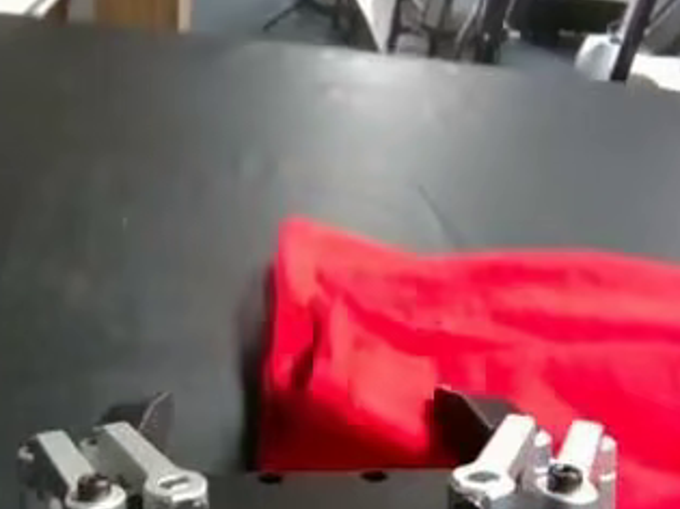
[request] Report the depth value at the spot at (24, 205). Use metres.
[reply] 0.32 metres.
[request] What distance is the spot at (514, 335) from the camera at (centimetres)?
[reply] 27 centimetres.
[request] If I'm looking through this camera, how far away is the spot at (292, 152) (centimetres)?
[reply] 42 centimetres.
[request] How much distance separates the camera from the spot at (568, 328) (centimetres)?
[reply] 28 centimetres.
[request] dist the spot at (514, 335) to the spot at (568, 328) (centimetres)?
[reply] 3 centimetres.
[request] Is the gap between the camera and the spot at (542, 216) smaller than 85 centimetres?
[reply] Yes.
